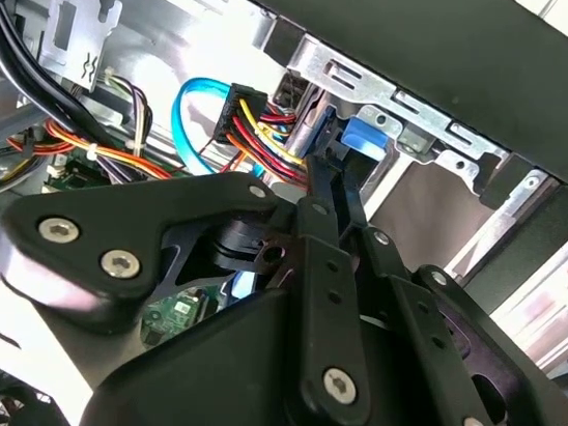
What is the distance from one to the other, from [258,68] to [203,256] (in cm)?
21.5

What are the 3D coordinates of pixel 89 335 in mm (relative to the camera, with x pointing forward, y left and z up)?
(70, 33, -21)

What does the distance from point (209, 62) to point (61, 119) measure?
0.116 m

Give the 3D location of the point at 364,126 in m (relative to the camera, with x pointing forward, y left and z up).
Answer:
(0.150, -0.030, 0.032)

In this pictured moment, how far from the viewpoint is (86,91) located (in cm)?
30.5

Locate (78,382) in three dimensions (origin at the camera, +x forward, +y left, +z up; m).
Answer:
(0.064, 0.032, -0.026)

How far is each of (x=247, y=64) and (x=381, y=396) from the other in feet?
0.860

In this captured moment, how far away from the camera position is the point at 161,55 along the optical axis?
296 mm

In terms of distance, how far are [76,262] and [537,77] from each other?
13.3 cm

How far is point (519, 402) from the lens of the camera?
0.087m

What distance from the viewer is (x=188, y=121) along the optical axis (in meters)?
0.319

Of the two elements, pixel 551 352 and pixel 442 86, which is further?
pixel 551 352

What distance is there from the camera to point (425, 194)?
0.861 ft

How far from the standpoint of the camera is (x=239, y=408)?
2.46 inches

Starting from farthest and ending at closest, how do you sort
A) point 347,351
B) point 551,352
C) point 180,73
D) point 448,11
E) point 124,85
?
point 551,352 → point 180,73 → point 124,85 → point 448,11 → point 347,351

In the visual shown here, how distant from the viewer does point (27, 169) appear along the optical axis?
0.322m

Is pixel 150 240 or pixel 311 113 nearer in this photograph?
pixel 150 240

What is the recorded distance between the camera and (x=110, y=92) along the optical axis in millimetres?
305

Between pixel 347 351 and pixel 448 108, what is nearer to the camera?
pixel 347 351

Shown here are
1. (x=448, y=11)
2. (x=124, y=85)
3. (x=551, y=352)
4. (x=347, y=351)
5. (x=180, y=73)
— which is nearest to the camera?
(x=347, y=351)

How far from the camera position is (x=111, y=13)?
0.230 meters

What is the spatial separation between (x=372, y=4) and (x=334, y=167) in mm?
60
